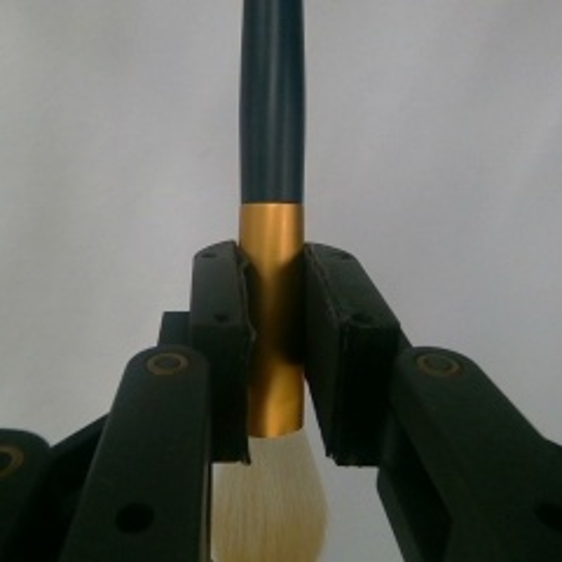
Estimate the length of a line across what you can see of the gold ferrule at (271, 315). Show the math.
True size ≈ 4.1 cm
Edges: (271, 204), (271, 436)
Apparent size = 436 − 204 = 232 px
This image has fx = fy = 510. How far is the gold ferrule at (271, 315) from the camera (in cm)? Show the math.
Distance = focal length × true size / apparent size = 510 × 4.1 / 232 = 9.0 cm
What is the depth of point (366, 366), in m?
0.07
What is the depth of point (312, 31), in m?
0.19
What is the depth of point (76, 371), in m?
0.19
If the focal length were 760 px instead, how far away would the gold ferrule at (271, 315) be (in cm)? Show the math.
Distance = focal length × true size / apparent size = 760 × 4.1 / 232 = 13.4 cm
